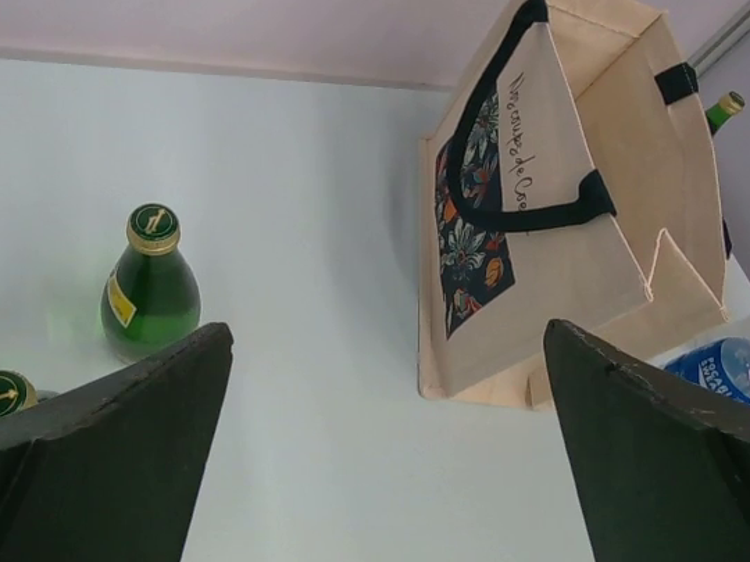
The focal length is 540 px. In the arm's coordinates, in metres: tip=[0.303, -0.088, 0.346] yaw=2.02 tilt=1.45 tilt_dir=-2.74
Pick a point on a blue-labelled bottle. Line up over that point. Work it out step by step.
Blue-labelled bottle: at (740, 368)
Going straight down, the gripper lands at: (238, 507)
Gap right in the picture ≈ 0.387 m
Gap up in the picture ≈ 0.105 m
Picture right, in the arm's axes = (cos(yaw), sin(yaw)) = (cos(2.02), sin(2.02)) = (-0.434, 0.901)
Picture up, in the arm's axes = (-sin(yaw), cos(yaw)) = (-0.901, -0.434)
Move = gap right × picture right + gap up × picture up = 0.387 × (-0.434, 0.901) + 0.105 × (-0.901, -0.434) = (-0.263, 0.303) m
Target = tip + move = (0.303, -0.088) + (-0.263, 0.303) = (0.040, 0.215) m
Length of the move = √((-0.263)² + 0.303²) = 0.401 m
Lined up already (within 0.02 m)? 0.401 ≥ 0.02, so no
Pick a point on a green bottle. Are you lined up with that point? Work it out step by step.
Green bottle: at (152, 292)
Going straight down, the gripper lands at: (238, 507)
Gap right in the picture ≈ -0.083 m
Gap up in the picture ≈ 0.103 m
Picture right, in the arm's axes = (cos(yaw), sin(yaw)) = (cos(2.02), sin(2.02)) = (-0.434, 0.901)
Picture up, in the arm's axes = (-sin(yaw), cos(yaw)) = (-0.901, -0.434)
Move = gap right × picture right + gap up × picture up = -0.083 × (-0.434, 0.901) + 0.103 × (-0.901, -0.434) = (-0.057, -0.119) m
Target = tip + move = (0.303, -0.088) + (-0.057, -0.119) = (0.246, -0.207) m
Length of the move = √((-0.057)² + (-0.119)²) = 0.132 m
Lined up (within 0.02 m)? 0.132 ≥ 0.02, so no
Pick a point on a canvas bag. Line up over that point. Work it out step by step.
Canvas bag: at (571, 201)
Going straight down, the gripper lands at: (238, 507)
Gap right in the picture ≈ 0.168 m
Gap up in the picture ≈ 0.166 m
Picture right, in the arm's axes = (cos(yaw), sin(yaw)) = (cos(2.02), sin(2.02)) = (-0.434, 0.901)
Picture up, in the arm's axes = (-sin(yaw), cos(yaw)) = (-0.901, -0.434)
Move = gap right × picture right + gap up × picture up = 0.168 × (-0.434, 0.901) + 0.166 × (-0.901, -0.434) = (-0.222, 0.079) m
Target = tip + move = (0.303, -0.088) + (-0.222, 0.079) = (0.081, -0.009) m
Length of the move = √((-0.222)² + 0.079²) = 0.236 m
Lined up already (within 0.02 m)? 0.236 ≥ 0.02, so no
